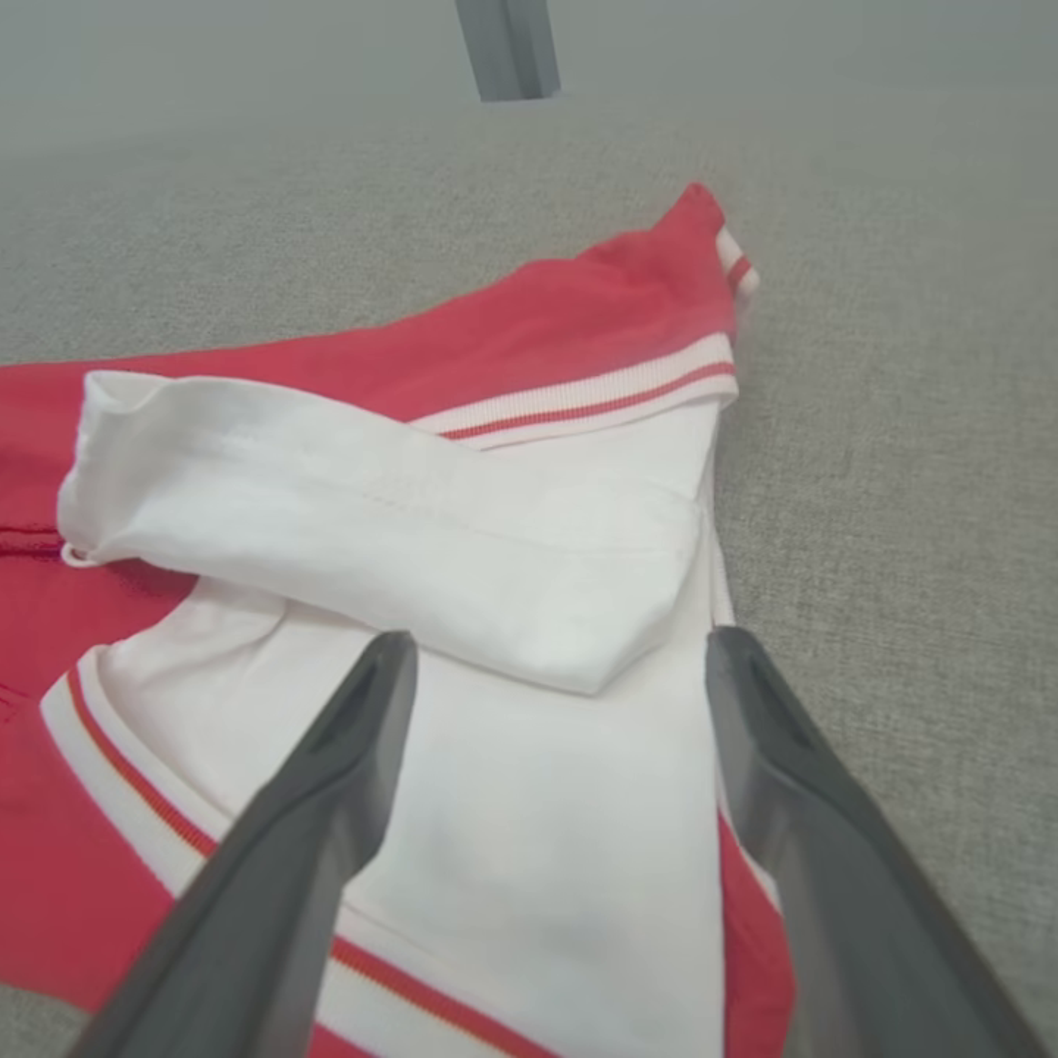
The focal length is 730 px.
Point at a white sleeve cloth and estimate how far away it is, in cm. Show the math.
Location: (247, 482)
Opposite edges: (77, 450), (675, 602)
Apparent size = sqrt((675 - 77)**2 + (602 - 450)**2) = 617 px
Real size ~ 11.2 cm
Depth = focal length * real size / apparent size = 730 * 11.2 / 617 = 13.3 cm
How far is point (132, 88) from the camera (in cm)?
70.7
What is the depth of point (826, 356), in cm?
18.0
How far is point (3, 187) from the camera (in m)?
0.412
